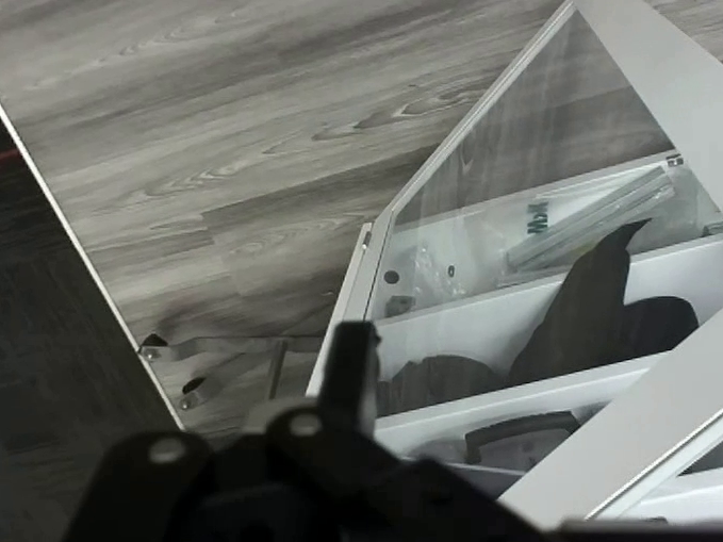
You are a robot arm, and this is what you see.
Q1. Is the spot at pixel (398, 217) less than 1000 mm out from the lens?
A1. No.

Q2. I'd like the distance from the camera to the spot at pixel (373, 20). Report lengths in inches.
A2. 56.5 in.

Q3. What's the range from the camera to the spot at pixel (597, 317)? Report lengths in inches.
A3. 42.2 in.

